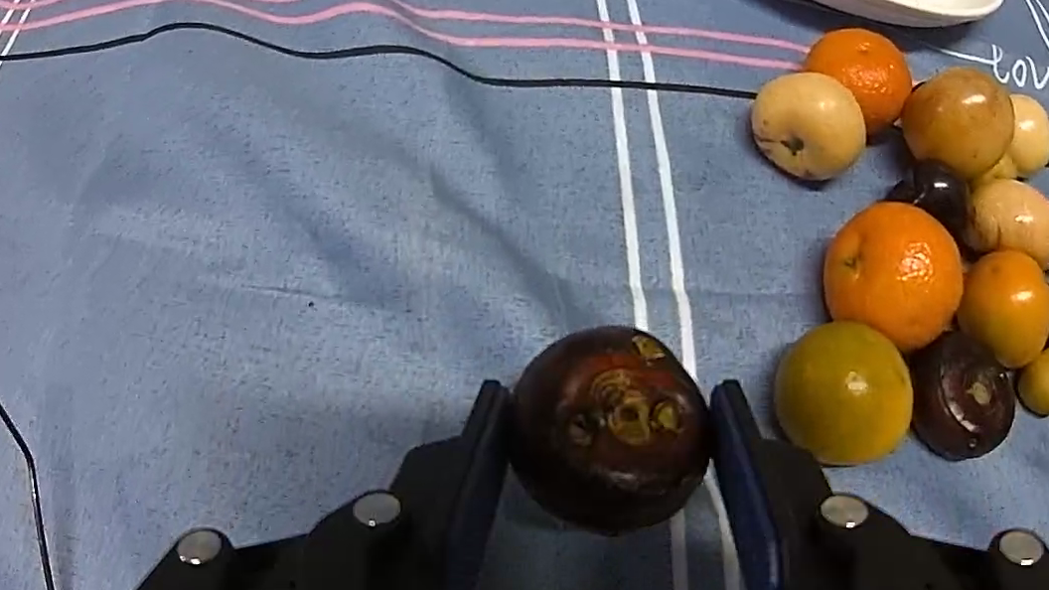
Horizontal direction for moving the tan fruit at pixel (x=809, y=126) to the dark brown round fruit at pixel (x=610, y=444)? (left/right)
A: left
B: right
A: left
When the dark brown round fruit at pixel (x=610, y=444) is the comparison point, does the tan fruit at pixel (x=809, y=126) sit farther from the camera or closer to it?
A: closer
B: farther
B: farther
Is the tan fruit at pixel (x=809, y=126) thinner than 20 mm in width?
A: No
B: Yes
A: No
In terms of width, is the dark brown round fruit at pixel (x=610, y=444) smaller than 20 mm?
A: Yes
B: No
B: No
To get the dark brown round fruit at pixel (x=610, y=444) onto the tan fruit at pixel (x=809, y=126), is the required image direction down or up?
A: down
B: up
B: up
